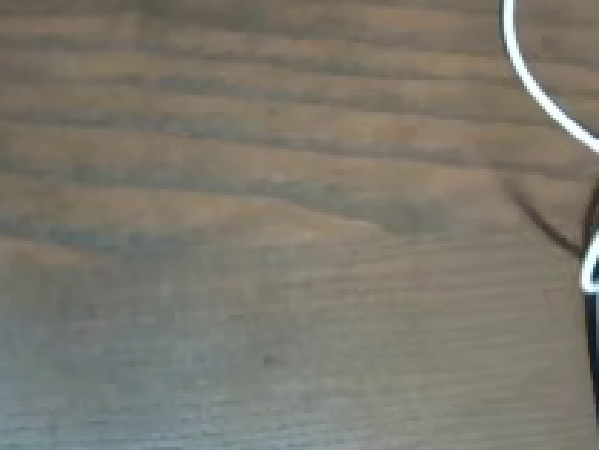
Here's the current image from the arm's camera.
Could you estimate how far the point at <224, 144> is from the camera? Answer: 10.6 in.
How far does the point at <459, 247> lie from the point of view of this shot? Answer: Approximately 11.4 in.
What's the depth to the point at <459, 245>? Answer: Approximately 11.4 in.
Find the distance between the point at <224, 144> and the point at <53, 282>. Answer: Estimated: 2.5 in.
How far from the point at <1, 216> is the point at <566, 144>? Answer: Estimated: 6.9 in.
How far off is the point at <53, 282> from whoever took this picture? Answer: 10.1 in, roughly.
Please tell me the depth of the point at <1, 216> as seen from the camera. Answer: Maybe 9.9 in.
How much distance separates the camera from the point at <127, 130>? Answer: Close to 10.3 in.
